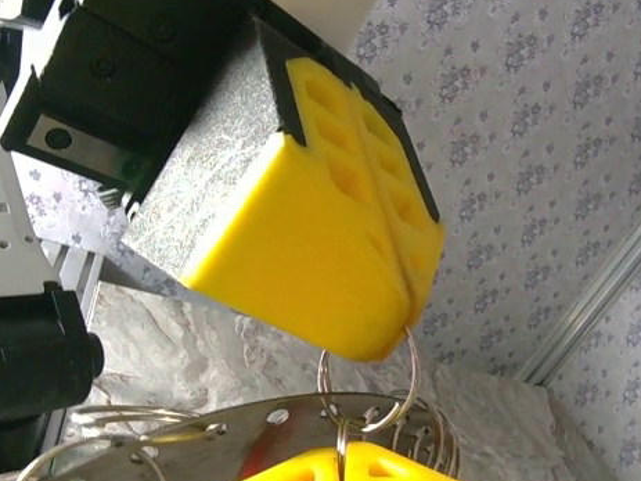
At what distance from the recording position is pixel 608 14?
2.132 ft

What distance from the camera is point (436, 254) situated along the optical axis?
0.113 meters

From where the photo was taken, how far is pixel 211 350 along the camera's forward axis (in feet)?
1.970

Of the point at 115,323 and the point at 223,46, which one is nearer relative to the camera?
the point at 223,46

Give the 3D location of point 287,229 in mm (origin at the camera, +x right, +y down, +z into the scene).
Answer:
(-6, -2, 93)

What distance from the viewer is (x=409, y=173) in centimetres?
12.7

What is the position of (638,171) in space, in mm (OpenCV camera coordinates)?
(461, -100, 772)

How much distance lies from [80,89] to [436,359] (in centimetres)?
82.6

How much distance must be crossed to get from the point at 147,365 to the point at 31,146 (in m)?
0.444

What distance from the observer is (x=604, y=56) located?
67.4cm

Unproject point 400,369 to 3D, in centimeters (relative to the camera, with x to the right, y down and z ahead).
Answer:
(11.1, 17.8, 73.5)

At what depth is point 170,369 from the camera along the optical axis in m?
0.548

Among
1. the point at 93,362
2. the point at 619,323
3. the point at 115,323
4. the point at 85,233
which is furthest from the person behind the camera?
the point at 619,323

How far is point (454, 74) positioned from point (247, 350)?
1.337 ft

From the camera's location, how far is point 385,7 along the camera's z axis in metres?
0.597

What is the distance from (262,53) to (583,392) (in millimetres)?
908

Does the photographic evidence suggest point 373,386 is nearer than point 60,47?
No

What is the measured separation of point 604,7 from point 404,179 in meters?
0.665

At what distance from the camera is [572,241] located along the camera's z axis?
812 mm

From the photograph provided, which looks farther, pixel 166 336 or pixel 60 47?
pixel 166 336

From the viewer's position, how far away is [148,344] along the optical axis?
1.861 feet

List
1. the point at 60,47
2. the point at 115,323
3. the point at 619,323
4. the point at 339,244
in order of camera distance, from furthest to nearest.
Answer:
the point at 619,323
the point at 115,323
the point at 60,47
the point at 339,244

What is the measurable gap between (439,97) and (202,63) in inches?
22.42
